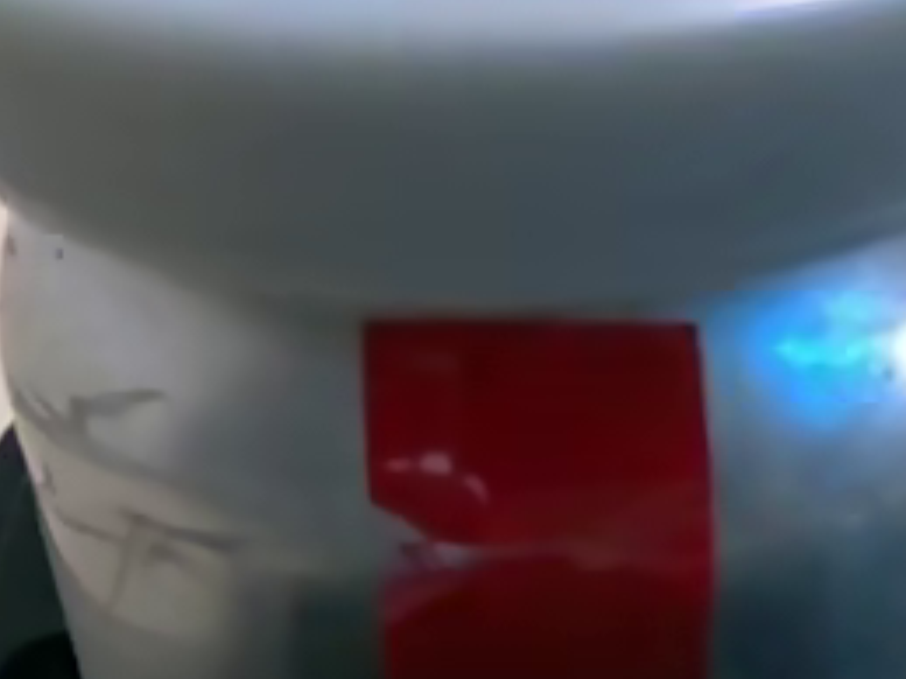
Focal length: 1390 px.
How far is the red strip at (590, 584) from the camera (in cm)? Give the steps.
Real size ≈ 1.5 cm
Endpoints: (386, 584), (711, 584)
Size in pixels = 711 − 386 = 325 px
Distance = focal length × real size ÷ size in pixels = 1390 × 1.5 ÷ 325 = 6.4 cm
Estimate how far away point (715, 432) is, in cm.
6.2
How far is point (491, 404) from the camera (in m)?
0.062
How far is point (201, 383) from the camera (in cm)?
6.5
